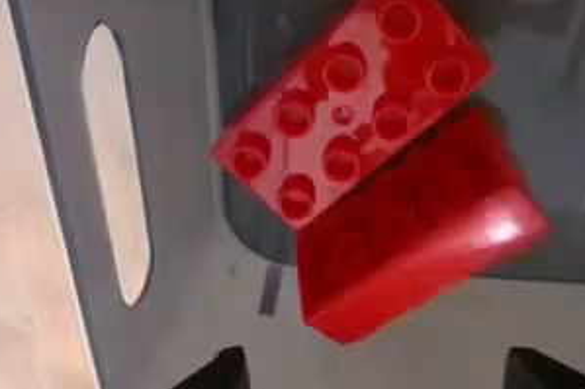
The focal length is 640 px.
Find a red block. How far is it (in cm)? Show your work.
Position in the image: (384, 75)
Edges: (263, 197), (445, 11)
Apparent span = sqrt((445 - 263)^2 + (197 - 11)^2) = 260 px
True span ≈ 6.0 cm
Depth = focal length * true span / apparent span = 640 * 6.0 / 260 = 14.8 cm
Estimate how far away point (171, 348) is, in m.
0.149
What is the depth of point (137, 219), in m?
0.198
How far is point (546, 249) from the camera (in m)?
0.193
